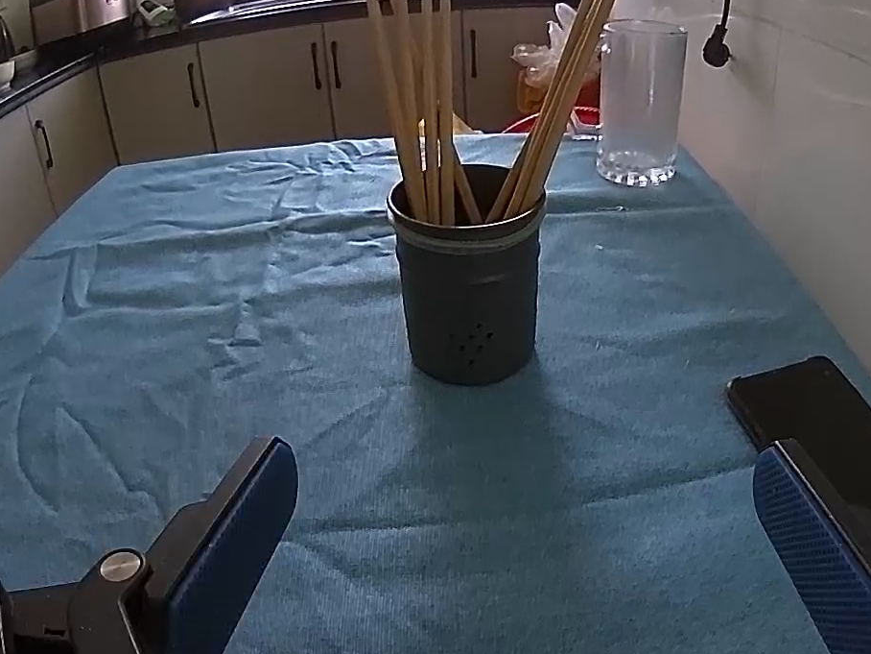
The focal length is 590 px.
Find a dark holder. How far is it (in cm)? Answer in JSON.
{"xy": [468, 281], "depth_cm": 28.7}
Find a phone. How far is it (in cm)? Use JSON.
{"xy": [804, 402], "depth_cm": 29.7}
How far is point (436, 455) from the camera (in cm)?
28.0
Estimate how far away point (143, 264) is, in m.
0.423
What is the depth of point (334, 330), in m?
0.362
